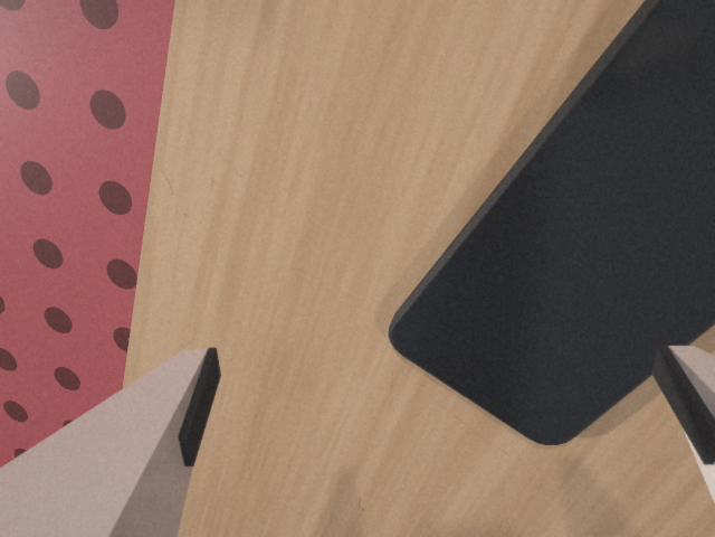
In which direction and by how much should the end effector translate sideways to align with the phone (centimetres)?
Answer: 5.4 cm right
In which direction and by how much should the end effector translate sideways to align with the spot at x=298, y=511 (centimetres)?
Answer: 4.2 cm left
In which direction and by how much should the end effector translate sideways to align with the spot at x=51, y=413 (centimetres)?
Answer: 16.6 cm left
In which direction and by how much should the end effector translate sideways to align with the spot at x=162, y=43 (centimetres)?
Answer: 7.8 cm left
How much further along its pointing direction must the tool tip go to reach the level of the phone (centimetres)?
Answer: 8.8 cm
How far ahead along the tool axis is the spot at x=298, y=511 from the TCP (centimetres)?
Answer: 12.2 cm
